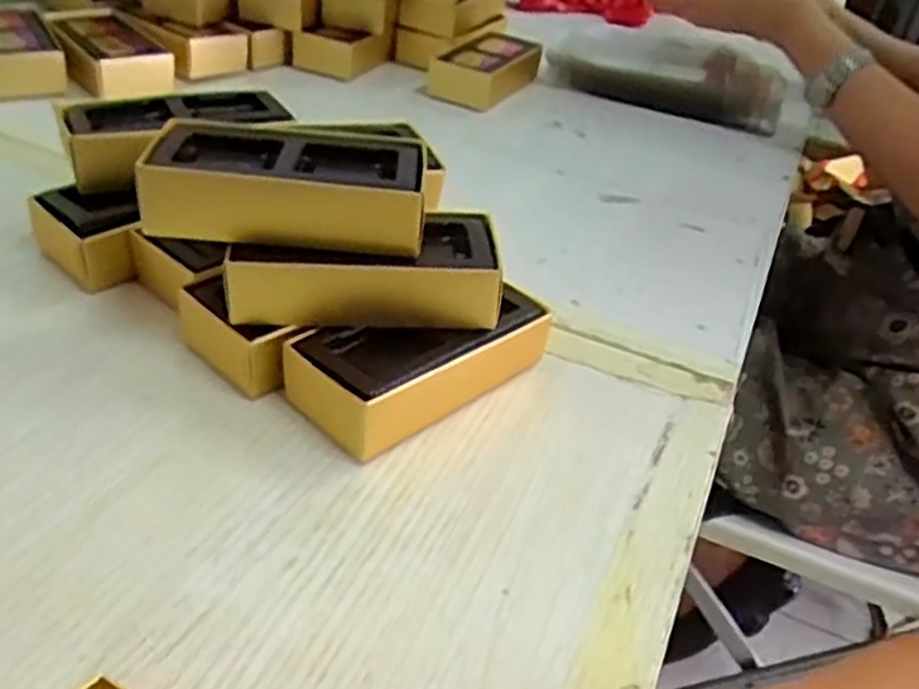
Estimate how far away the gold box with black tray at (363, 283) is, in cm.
37.3
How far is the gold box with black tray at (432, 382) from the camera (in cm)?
38.2
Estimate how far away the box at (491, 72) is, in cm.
72.7
